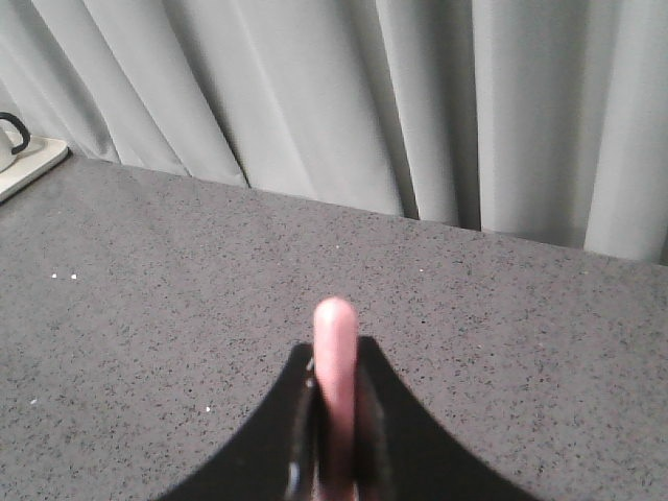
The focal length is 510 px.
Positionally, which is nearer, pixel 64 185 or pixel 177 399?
pixel 177 399

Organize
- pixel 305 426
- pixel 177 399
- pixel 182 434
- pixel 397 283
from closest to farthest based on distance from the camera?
pixel 305 426, pixel 182 434, pixel 177 399, pixel 397 283

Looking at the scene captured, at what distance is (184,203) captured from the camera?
60.0cm

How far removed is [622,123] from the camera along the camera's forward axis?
1.103 ft

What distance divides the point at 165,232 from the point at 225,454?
20.52 inches

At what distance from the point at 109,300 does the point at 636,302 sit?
44.9cm

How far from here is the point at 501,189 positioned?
435 mm

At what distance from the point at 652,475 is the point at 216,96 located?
461mm

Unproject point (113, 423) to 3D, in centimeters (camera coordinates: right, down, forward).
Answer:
(-16.3, 13.8, 38.7)

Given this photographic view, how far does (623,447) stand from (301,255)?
0.953 feet

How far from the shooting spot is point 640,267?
15.36 inches

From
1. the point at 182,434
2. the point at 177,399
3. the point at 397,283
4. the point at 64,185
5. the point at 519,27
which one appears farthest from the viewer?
the point at 64,185

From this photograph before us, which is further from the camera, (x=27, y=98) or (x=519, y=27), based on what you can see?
(x=27, y=98)

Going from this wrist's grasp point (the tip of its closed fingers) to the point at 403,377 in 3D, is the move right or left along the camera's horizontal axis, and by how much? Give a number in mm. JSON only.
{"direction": "right", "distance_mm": 48}

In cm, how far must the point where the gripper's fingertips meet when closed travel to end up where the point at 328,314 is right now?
2.7

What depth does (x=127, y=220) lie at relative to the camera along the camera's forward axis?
59.8 cm

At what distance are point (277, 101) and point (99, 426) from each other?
300 millimetres

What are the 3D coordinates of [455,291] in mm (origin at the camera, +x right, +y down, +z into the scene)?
(100, 43, 411)

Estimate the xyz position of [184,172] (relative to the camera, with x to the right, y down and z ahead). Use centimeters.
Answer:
(-18.2, -8.2, 64.1)

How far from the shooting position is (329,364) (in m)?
0.096

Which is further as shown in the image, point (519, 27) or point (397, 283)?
point (397, 283)

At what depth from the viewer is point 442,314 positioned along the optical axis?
39.7 cm

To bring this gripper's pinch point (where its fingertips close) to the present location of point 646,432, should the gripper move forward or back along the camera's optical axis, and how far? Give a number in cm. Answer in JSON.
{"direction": "forward", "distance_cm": 18.4}

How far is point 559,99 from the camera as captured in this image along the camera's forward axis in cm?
37.6

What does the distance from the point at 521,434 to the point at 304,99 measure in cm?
30.2

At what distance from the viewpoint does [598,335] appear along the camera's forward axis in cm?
35.5

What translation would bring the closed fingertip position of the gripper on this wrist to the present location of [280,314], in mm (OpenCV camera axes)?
(-46, 33, 317)
